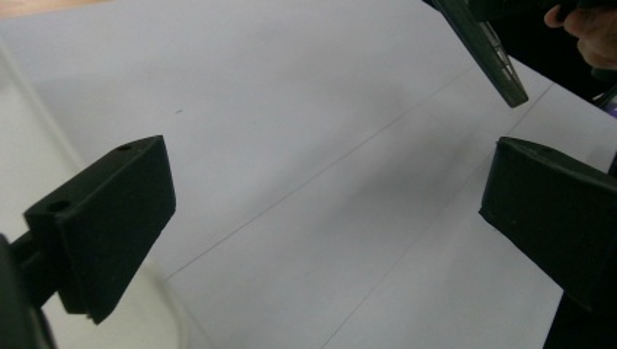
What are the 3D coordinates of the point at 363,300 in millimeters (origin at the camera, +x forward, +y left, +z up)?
(212, -37, -84)

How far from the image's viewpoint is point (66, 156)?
8.70 inches

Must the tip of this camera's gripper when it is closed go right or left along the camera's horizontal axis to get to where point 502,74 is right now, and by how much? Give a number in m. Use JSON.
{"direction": "right", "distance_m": 0.115}

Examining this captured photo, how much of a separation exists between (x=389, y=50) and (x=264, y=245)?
1.044 ft

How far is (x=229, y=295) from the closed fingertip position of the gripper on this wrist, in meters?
0.129

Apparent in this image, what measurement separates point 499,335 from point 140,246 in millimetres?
245

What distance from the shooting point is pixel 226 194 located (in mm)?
235

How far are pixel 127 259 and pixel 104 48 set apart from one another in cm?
30.6

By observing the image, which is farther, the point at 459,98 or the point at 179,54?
the point at 459,98

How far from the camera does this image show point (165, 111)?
0.879 ft

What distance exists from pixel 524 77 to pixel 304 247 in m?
0.437

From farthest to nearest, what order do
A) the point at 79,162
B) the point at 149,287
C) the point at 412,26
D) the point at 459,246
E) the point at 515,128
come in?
the point at 412,26 → the point at 515,128 → the point at 459,246 → the point at 79,162 → the point at 149,287

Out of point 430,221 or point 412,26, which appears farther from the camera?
point 412,26

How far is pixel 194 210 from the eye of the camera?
22.1cm

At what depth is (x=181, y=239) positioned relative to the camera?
207 millimetres

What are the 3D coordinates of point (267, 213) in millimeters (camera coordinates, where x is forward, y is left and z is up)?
(233, 31, -28)

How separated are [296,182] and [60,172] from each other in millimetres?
164

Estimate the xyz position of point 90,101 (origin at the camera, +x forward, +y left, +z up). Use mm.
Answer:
(257, 178, 60)

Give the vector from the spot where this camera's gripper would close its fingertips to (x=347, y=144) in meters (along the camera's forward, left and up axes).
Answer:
(0.186, -0.031, 0.023)

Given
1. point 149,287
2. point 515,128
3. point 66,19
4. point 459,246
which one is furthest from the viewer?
point 515,128

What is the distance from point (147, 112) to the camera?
263mm

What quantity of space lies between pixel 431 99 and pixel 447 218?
162mm

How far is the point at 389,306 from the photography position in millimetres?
213

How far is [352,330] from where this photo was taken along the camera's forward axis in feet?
0.651

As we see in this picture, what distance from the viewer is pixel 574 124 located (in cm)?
41.0

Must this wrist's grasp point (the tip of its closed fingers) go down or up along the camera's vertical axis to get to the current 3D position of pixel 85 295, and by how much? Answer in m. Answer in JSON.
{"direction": "down", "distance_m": 0.028}

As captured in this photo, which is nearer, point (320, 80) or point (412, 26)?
point (320, 80)
